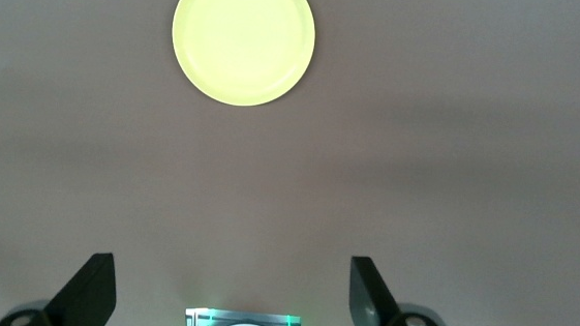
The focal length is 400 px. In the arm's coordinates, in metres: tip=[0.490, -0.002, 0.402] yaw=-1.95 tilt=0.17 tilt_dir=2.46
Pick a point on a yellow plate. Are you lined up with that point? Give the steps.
Yellow plate: pixel (243, 20)
Going straight down, the gripper lands at: (266, 84)
Offset right in the image ≈ -0.029 m
Offset up in the image ≈ 0.086 m
Image right, in the arm's axes = (cos(yaw), sin(yaw)) = (cos(-1.95), sin(-1.95)) = (-0.370, -0.929)
Image up, in the arm's axes = (-sin(yaw), cos(yaw)) = (0.929, -0.370)
Move = offset right × image right + offset up × image up = -0.029 × (-0.370, -0.929) + 0.086 × (0.929, -0.370) = (0.091, -0.005) m
Target = tip + move = (0.490, -0.002) + (0.091, -0.005) = (0.581, -0.007) m
Length of the move = √(0.091² + (-0.005)²) = 0.091 m
Lined up (within 0.02 m)? 0.091 ≥ 0.02, so no
